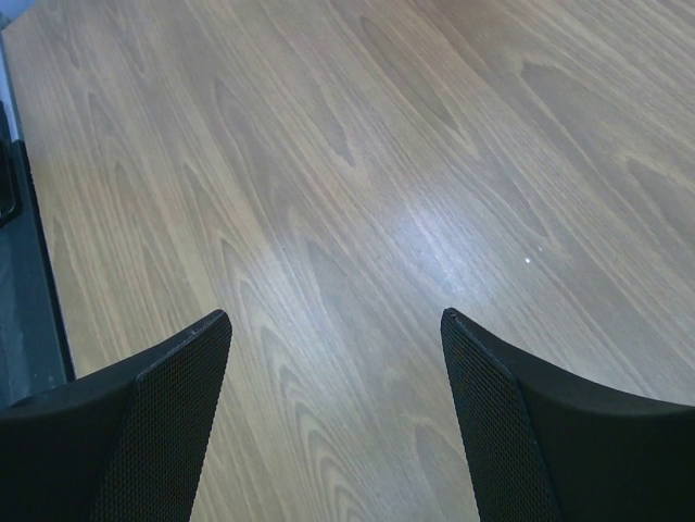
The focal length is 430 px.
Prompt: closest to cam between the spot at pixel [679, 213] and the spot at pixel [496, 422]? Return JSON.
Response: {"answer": "spot at pixel [496, 422]"}

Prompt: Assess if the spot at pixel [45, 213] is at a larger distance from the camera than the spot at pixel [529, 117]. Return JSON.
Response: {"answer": true}

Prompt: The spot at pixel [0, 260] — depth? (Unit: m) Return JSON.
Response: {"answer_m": 0.466}

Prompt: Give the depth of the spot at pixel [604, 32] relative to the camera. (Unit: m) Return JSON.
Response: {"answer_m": 0.308}

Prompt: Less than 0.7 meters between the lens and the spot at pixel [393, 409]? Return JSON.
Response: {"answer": true}

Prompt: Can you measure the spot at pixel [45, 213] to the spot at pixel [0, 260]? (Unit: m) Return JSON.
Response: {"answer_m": 0.073}

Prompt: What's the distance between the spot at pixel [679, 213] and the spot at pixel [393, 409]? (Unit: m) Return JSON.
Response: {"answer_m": 0.219}

